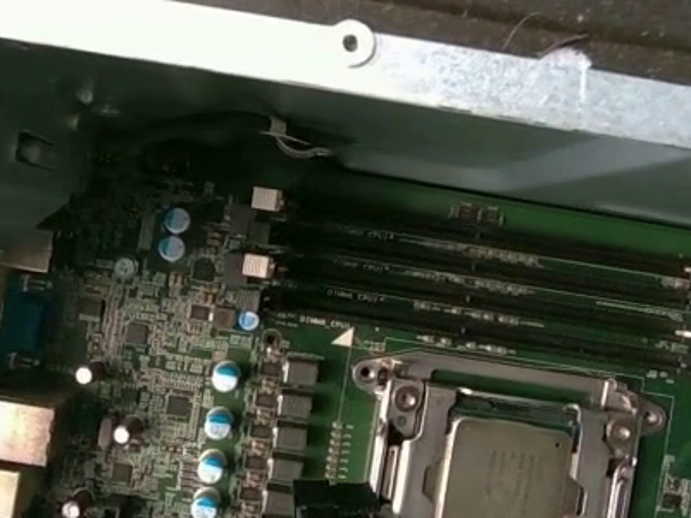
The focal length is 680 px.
The z-distance from the camera to the point at (x=236, y=479) is 0.220 meters.
The straight-line distance between the point at (x=509, y=338) and the point at (x=42, y=135) is 0.155 meters.
The point at (x=552, y=97) lies at a distance from the point at (x=236, y=479) of about 0.180 meters.
The point at (x=509, y=338) sits 0.226 meters from the camera.
